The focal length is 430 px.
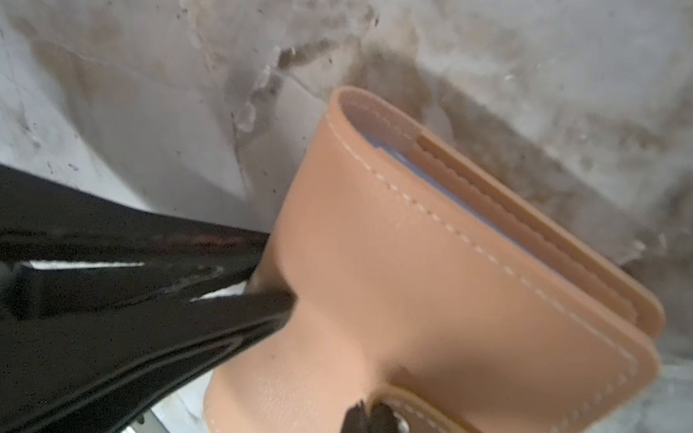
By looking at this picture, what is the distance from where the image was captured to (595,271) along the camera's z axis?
3.20 inches

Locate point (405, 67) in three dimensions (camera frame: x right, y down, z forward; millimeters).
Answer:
(13, -30, 90)

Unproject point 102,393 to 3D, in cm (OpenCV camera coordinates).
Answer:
(-4.3, 2.9, 8.2)

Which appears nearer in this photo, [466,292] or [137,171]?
[466,292]

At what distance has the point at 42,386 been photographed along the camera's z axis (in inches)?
2.90

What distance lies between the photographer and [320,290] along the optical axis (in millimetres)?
100

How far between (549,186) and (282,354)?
75mm

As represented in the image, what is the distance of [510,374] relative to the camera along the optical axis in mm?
80

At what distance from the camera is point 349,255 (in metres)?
0.091

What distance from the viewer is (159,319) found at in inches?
3.49

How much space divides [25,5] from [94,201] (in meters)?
0.102

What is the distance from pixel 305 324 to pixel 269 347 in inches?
0.59

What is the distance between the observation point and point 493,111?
0.084 metres

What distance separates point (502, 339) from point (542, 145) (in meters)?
0.036

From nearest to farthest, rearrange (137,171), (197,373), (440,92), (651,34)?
(651,34), (440,92), (197,373), (137,171)

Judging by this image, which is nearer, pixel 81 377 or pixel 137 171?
pixel 81 377

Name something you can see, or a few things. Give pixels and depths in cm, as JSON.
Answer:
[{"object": "card holder", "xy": [430, 282], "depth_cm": 8.2}]

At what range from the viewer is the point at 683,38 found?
6.6 centimetres
